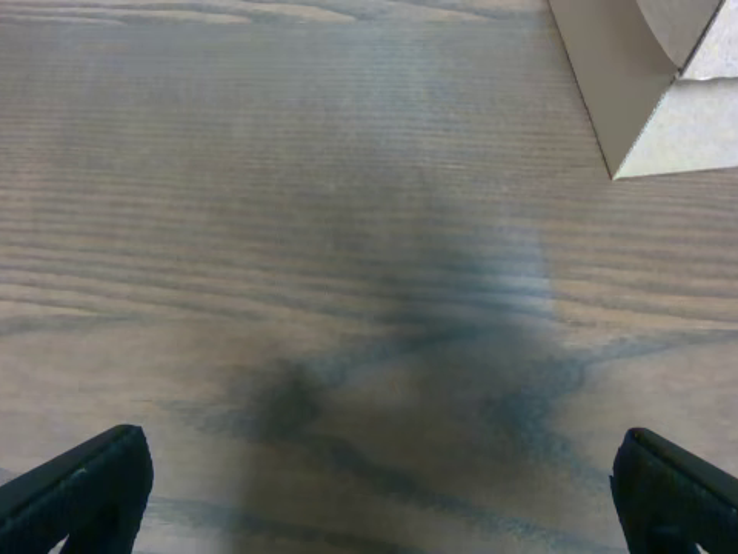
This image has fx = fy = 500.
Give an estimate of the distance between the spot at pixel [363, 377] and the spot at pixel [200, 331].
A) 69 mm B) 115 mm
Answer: A
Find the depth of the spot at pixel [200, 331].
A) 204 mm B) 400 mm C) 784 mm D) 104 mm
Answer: A
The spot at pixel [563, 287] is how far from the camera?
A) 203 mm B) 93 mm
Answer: A
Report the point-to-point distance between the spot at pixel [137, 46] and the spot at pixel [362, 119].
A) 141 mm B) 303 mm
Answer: A
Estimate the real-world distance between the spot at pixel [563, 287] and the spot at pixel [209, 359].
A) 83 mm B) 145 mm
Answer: B
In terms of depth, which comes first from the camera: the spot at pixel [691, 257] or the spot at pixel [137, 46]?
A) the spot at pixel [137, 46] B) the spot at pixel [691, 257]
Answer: B
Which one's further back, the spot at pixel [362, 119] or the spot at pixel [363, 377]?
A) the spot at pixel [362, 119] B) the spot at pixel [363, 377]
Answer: A
